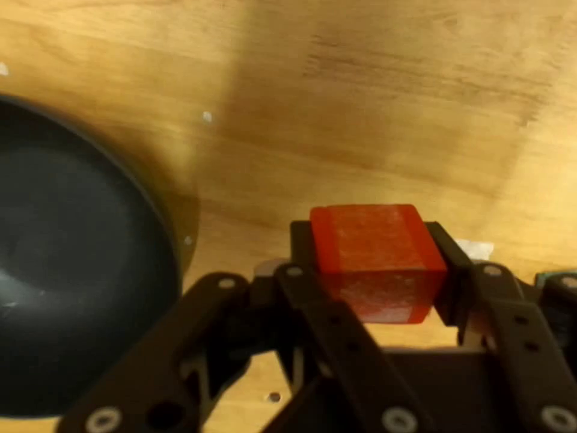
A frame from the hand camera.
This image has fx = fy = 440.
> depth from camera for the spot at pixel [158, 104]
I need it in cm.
24.0 cm
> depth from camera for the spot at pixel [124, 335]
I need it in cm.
25.8 cm
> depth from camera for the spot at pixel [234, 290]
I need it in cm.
11.3 cm
